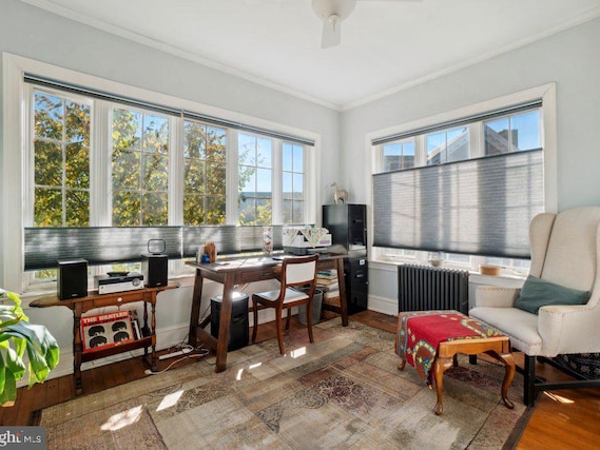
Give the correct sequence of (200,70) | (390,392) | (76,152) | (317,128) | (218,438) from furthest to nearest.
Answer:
(317,128) > (200,70) > (76,152) > (390,392) > (218,438)

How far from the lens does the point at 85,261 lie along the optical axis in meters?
2.25

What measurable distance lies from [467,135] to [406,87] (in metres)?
0.93

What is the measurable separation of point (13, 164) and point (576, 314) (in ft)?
12.6

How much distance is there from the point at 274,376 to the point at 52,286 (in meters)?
1.84

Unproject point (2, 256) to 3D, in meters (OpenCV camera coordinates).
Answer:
(-2.04, 0.22, 2.23)

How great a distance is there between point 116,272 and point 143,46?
1.95m

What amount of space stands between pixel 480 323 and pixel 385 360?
2.76 ft

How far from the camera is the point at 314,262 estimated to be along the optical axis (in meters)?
2.97

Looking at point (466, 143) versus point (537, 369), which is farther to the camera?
point (466, 143)

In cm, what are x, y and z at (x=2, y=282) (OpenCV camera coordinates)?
(-203, 40, 222)

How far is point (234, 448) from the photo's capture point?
1.63 m

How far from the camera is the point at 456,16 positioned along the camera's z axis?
7.85 feet

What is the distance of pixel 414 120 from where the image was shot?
11.6 ft

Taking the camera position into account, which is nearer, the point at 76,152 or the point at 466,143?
the point at 76,152

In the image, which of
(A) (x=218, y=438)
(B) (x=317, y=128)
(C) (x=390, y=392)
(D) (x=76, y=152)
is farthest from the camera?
(B) (x=317, y=128)

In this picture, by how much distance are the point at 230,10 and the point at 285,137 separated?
1564 millimetres

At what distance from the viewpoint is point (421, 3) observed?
2220mm

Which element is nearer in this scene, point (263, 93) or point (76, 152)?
point (76, 152)

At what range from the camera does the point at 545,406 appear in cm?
193

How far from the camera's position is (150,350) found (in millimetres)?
2868

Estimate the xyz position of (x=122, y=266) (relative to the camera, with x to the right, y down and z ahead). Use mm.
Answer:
(-1522, 354, 2765)

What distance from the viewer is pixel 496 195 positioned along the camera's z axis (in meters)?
2.90
